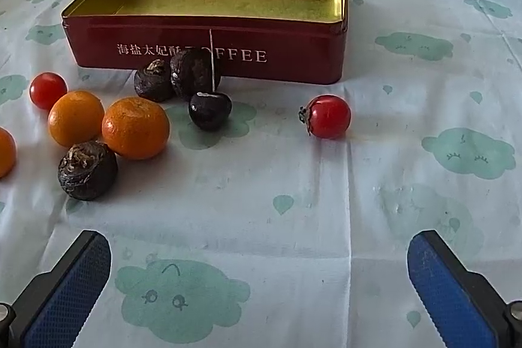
1. Suppose a hand passes sideways just in front of the lens, blocking the dark cherry at column 209, row 110 earlier than the dark wrinkly fruit at column 89, row 167. From which side, right or left, did it enter?
Right
2. If paper is unrolled rightward across the image from beyond both, which of the red tomato at column 46, row 88 or the dark cherry at column 209, row 110 vanishes under it second?
The dark cherry
3. Which of the image's two halves, right or left, should you print if you want the red tomato at column 46, row 88 out of the print?
Right
4. If the items were numbered upward starting from the bottom of the picture, which of the dark cherry at column 209, row 110 or the dark wrinkly fruit at column 89, row 167 gets the smaller number?
The dark wrinkly fruit
